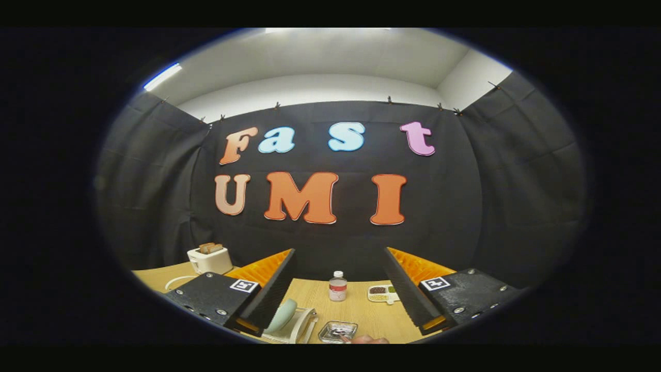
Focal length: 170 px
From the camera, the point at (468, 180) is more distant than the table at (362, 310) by 22.6 cm.
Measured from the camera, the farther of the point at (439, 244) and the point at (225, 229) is the point at (225, 229).
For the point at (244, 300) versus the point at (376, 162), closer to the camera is the point at (244, 300).
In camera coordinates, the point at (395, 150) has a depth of 72.4 cm.
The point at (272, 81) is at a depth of 126.7 cm.
